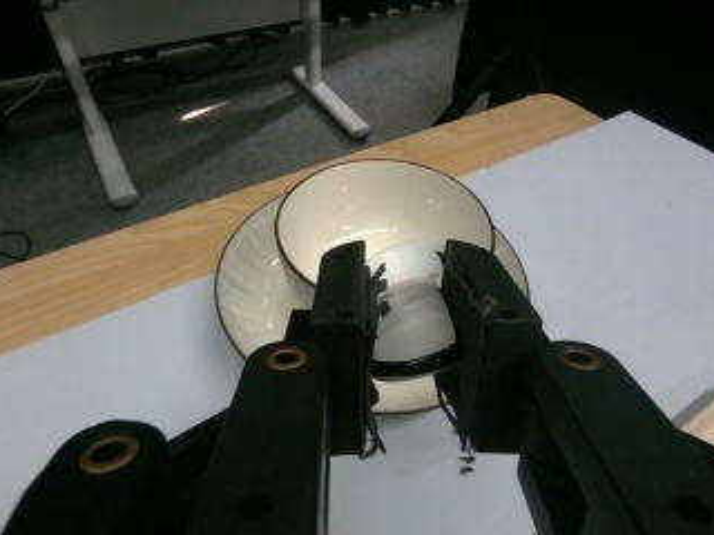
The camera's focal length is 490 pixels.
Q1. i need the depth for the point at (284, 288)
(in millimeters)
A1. 297 mm.

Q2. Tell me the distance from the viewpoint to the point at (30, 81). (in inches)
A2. 66.0 in.

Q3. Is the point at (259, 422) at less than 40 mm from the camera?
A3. No.

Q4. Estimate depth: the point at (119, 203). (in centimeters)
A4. 131.1 cm.

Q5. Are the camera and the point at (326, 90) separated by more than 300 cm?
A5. No.

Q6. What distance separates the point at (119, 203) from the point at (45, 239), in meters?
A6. 0.198 m.

